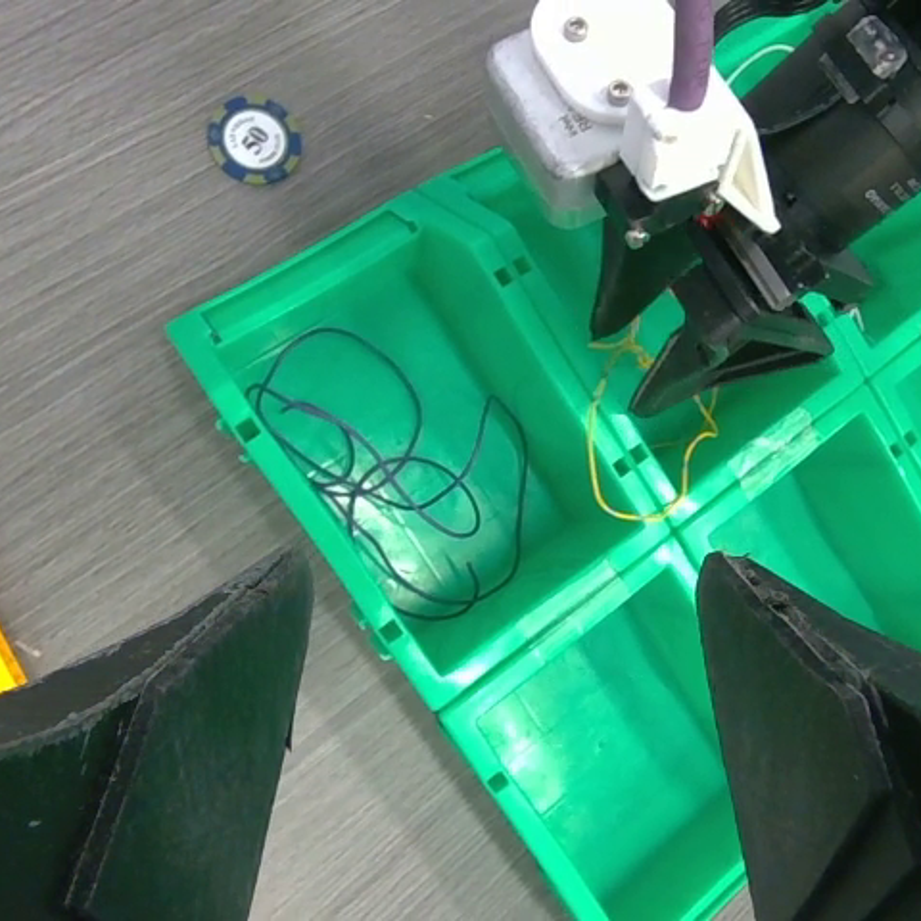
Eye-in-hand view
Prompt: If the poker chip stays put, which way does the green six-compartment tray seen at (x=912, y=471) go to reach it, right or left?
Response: left

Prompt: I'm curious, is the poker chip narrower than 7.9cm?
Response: yes

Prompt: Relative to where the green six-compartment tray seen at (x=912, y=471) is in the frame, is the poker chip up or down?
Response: up

